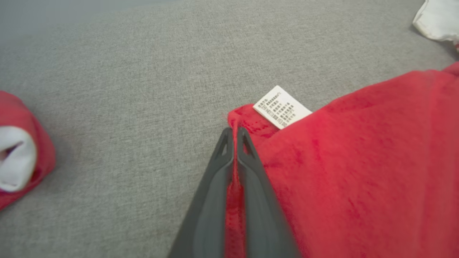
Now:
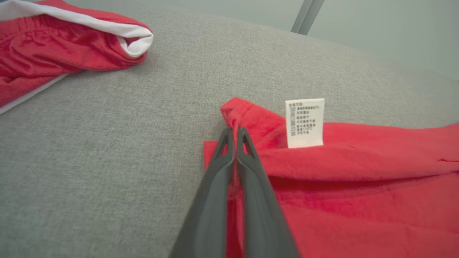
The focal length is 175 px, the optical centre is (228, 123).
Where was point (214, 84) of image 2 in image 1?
[188, 162]
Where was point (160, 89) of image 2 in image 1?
[96, 215]
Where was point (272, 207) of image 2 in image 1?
on the gripper
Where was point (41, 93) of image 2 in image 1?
out of view
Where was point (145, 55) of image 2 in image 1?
[45, 164]
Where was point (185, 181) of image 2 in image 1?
out of view
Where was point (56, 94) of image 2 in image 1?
out of view
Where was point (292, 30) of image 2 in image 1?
out of view
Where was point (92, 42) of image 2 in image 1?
out of view
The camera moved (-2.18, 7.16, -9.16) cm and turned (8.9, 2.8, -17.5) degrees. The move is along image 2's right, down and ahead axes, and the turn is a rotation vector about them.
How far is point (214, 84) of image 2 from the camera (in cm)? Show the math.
In image 1: (188, 162)
Lens distortion: small
Corrected for the turn = (188, 162) rotated by (-8.9, -2.8, 17.5) degrees = (162, 176)
Parallax in y = 176 − 84 = 92 px
Pixels from centre = 176 − 123 = 53 px
Depth = (focal length × move down − pixels from centre × move ahead) / parallax = (175 × 7.16 − 53 × (-9.16)) / 92 = (1253 − (-485.48)) / 92 = 1738.48 / 92 = 18.9 cm
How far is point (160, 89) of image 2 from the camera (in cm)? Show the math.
In image 1: (96, 215)
Lens distortion: too large to triangulate
Estimated depth ≈ 17.1 cm
